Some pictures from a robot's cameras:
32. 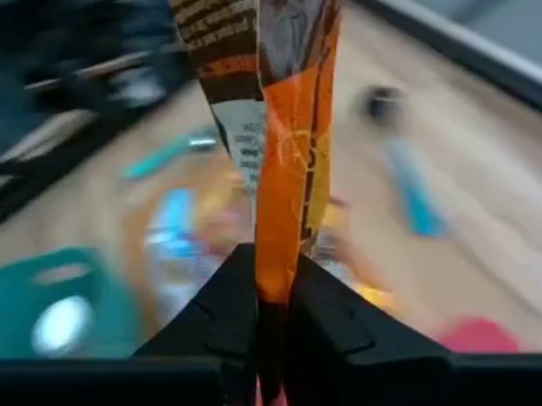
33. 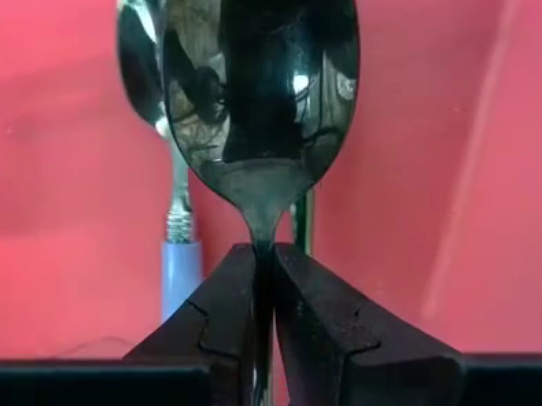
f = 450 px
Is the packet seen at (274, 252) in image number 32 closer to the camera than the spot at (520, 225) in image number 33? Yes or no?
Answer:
Yes
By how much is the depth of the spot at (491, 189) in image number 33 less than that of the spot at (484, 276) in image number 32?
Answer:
0.239 meters
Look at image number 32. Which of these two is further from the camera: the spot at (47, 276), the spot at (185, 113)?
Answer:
The spot at (185, 113)
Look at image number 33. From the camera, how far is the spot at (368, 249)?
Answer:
0.143 meters
